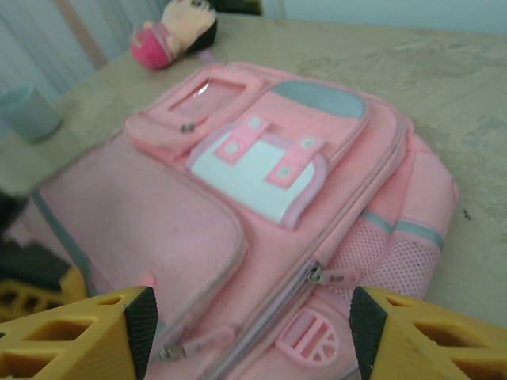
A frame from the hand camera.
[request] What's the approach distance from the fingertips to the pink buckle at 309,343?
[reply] It's 6.2 centimeters.
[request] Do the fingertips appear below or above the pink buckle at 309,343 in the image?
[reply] In the image, the fingertips are above the pink buckle at 309,343.
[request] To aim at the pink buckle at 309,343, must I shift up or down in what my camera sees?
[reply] The gripper should go down.
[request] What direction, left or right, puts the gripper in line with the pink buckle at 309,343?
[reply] For the pink buckle at 309,343, it's right.
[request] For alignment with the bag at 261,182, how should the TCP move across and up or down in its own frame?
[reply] Go 0.5 centimeters right and 3.4 centimeters down.
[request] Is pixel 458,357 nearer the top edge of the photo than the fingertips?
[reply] No.
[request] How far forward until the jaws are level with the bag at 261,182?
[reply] 15.3 centimeters along the approach axis.
